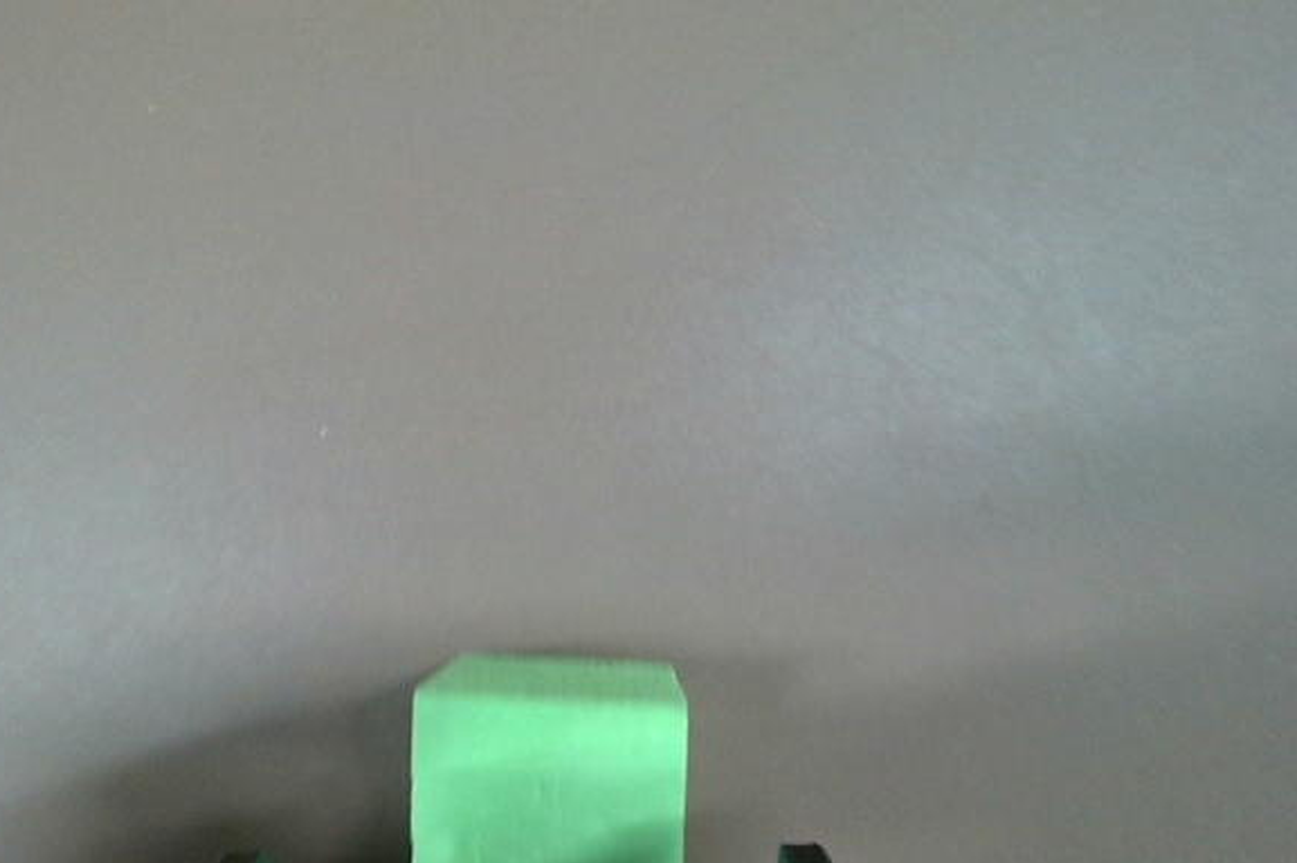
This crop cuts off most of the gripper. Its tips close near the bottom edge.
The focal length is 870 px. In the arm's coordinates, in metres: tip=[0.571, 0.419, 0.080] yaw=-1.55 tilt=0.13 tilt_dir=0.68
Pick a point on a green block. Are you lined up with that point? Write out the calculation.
Green block: at (547, 765)
Spot straight below the gripper: (545, 811)
Error right in the picture: about 0.001 m
Error up in the picture: about 0.011 m
Picture right, in the arm's axes = (cos(yaw), sin(yaw)) = (cos(-1.55), sin(-1.55)) = (0.021, -1.000)
Picture up, in the arm's axes = (-sin(yaw), cos(yaw)) = (1.000, 0.021)
Move = error right * picture right + error up * picture up = 0.001 * (0.021, -1.000) + 0.011 * (1.000, 0.021) = (0.011, -0.001) m
Target = tip + move = (0.571, 0.419) + (0.011, -0.001) = (0.582, 0.418) m
Length of the move = sqrt(0.011^2 + (-0.001)^2) = 0.011 m
Lined up (within 0.02 m)? 0.011 < 0.02, so yes
